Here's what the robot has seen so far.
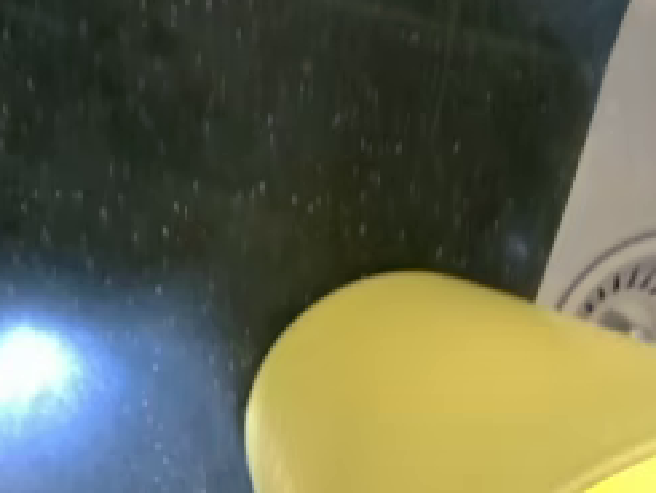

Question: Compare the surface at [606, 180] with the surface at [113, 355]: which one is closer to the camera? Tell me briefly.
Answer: Looks like the surface at [113, 355].

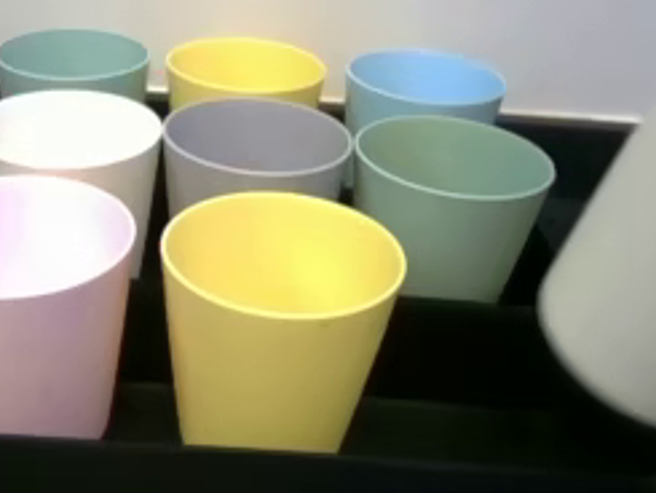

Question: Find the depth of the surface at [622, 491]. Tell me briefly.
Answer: Depth: 27 centimeters.

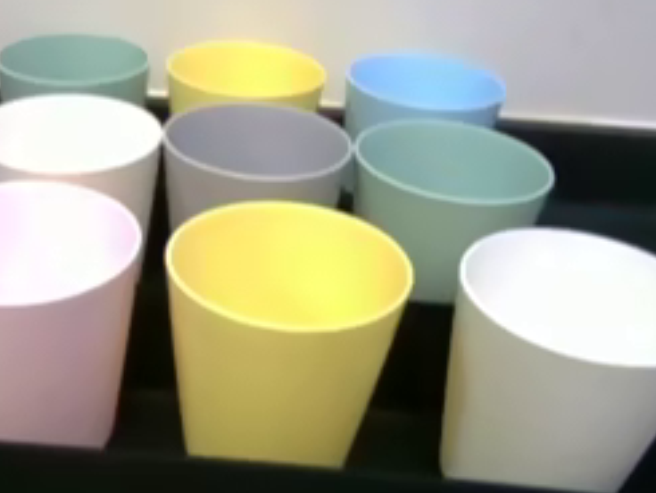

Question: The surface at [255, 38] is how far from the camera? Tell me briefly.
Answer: 47 centimeters or so.

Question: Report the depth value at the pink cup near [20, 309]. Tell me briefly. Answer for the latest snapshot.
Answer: Estimated at 23 centimeters.

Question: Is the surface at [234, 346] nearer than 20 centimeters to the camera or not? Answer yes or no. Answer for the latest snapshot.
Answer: No

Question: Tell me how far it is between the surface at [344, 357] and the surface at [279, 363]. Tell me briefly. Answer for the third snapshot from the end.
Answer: About 2 centimeters apart.

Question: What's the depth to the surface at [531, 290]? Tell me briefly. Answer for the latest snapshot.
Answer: Approximately 30 centimeters.

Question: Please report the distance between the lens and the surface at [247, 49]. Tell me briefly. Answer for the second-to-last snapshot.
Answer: Maybe 44 centimeters.

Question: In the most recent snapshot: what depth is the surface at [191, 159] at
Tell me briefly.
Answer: That's 36 centimeters.

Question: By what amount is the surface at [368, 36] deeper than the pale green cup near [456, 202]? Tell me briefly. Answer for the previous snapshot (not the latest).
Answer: The surface at [368, 36] sits 14 centimeters further back.

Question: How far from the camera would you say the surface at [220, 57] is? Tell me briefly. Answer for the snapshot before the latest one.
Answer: Roughly 44 centimeters.

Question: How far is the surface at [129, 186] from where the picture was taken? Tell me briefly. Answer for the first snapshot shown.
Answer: About 14 centimeters from the camera.

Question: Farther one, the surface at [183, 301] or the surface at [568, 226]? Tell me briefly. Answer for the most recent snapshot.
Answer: The surface at [568, 226] is deeper.

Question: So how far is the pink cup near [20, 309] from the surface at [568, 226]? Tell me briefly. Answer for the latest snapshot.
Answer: About 34 centimeters, straight-line.

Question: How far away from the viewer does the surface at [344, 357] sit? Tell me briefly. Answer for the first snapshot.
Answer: Its depth is about 14 centimeters.

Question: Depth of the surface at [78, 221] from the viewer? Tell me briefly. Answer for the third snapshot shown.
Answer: Around 28 centimeters.

